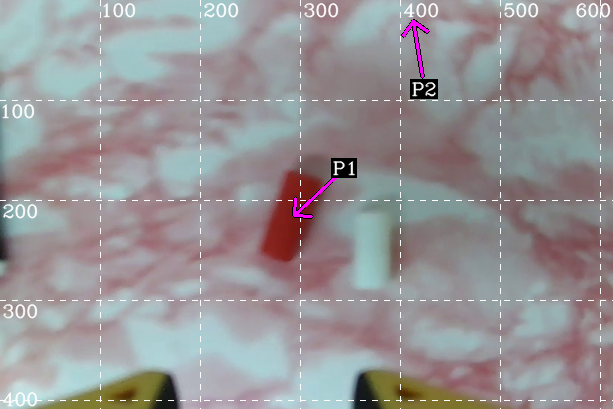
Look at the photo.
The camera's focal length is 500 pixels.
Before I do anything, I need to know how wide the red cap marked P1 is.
1.8 centimetres
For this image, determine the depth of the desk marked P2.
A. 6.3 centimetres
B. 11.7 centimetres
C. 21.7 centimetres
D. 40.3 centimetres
C
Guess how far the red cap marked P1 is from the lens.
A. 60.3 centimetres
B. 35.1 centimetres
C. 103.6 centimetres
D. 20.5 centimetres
D
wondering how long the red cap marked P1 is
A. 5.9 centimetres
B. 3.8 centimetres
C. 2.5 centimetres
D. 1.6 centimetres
B
